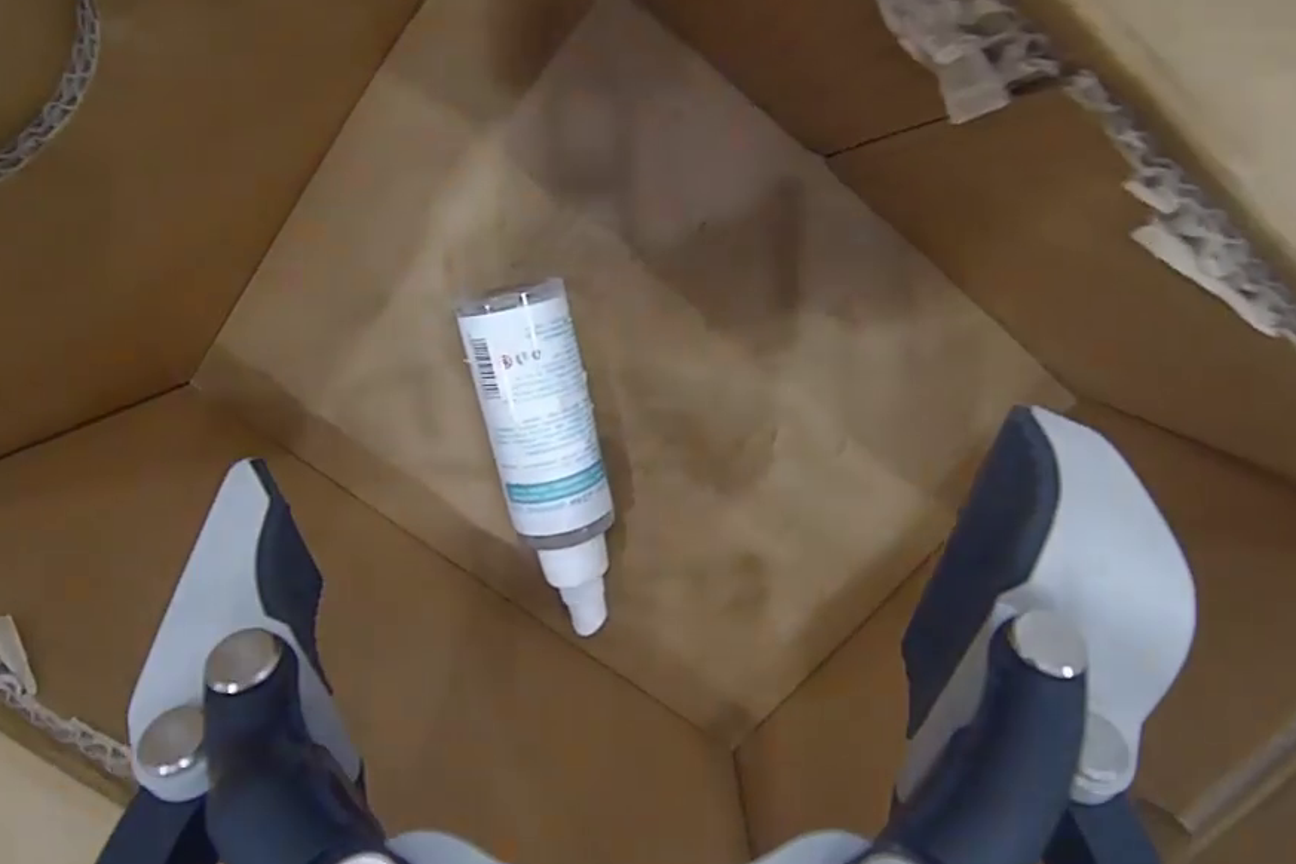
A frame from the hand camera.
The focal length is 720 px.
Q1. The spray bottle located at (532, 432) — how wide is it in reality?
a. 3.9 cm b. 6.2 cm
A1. a.

